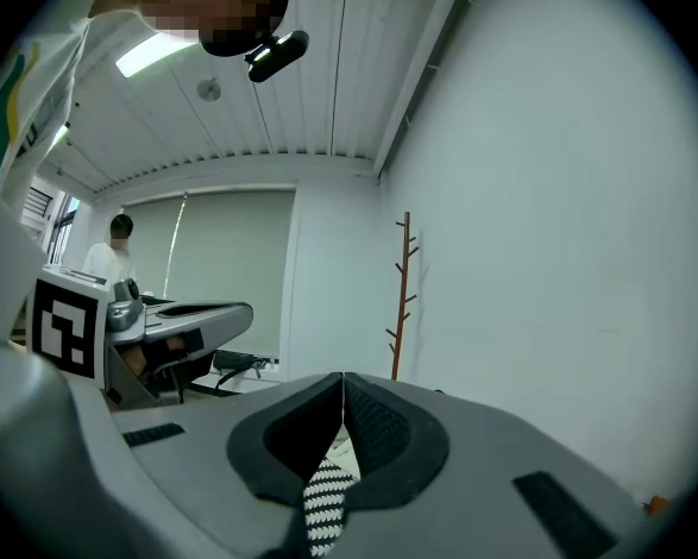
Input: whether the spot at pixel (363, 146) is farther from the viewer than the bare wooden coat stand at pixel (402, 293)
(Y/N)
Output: Y.
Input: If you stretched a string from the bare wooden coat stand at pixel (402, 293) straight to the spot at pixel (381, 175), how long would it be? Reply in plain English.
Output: Straight-line distance, the bare wooden coat stand at pixel (402, 293) to the spot at pixel (381, 175): 188 centimetres.
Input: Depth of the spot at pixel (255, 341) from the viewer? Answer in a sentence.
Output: The photo places the spot at pixel (255, 341) at a depth of 193 centimetres.
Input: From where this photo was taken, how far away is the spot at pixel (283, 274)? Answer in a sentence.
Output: From the viewpoint of this photo, the spot at pixel (283, 274) is 207 centimetres away.
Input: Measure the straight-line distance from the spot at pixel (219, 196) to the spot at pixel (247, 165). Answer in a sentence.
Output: Going straight from the spot at pixel (219, 196) to the spot at pixel (247, 165) covers 63 centimetres.
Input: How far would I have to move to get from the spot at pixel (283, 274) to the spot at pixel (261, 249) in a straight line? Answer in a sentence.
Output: Going straight from the spot at pixel (283, 274) to the spot at pixel (261, 249) covers 45 centimetres.
